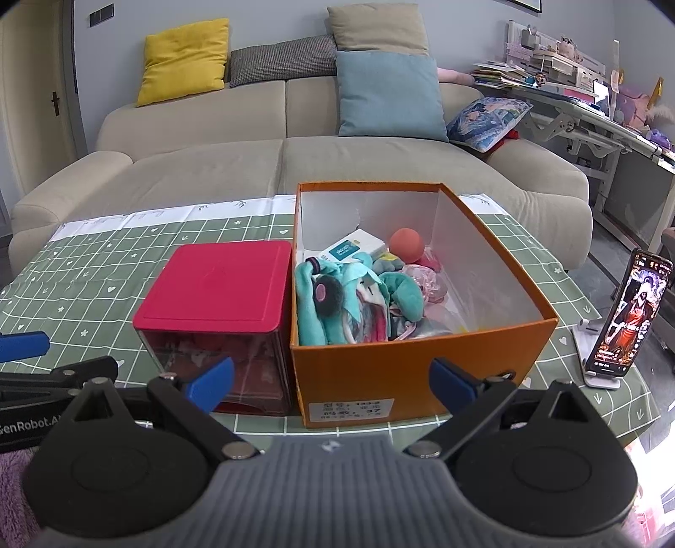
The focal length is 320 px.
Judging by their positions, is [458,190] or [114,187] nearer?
[458,190]

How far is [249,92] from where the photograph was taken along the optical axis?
1120 mm

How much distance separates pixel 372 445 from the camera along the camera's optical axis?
6.1cm

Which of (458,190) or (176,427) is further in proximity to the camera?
(458,190)

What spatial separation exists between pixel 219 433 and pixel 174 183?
874 mm

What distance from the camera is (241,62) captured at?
1089mm

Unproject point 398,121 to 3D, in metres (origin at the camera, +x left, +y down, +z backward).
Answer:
(-0.245, -0.614, -1.061)

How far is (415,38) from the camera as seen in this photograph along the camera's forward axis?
1072 mm

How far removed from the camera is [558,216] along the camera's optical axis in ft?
2.527

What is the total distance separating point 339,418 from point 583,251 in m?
1.049

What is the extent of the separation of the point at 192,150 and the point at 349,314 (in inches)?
43.69

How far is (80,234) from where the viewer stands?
57.6cm

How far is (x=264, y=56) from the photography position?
3.564 feet

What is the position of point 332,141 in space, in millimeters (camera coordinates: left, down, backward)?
(5, -485, -998)

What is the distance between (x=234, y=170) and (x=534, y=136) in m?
1.328

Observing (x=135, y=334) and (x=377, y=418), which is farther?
(x=135, y=334)

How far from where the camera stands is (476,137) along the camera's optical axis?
0.982 m

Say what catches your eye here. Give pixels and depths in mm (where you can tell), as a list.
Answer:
- green grid-patterned tablecloth (106, 270): 457 mm
- pink ball (406, 245): 424 mm
- red lid (220, 287): 233 mm
- teal plush toy (321, 304): 245 mm
- open orange cardboard box (422, 358)
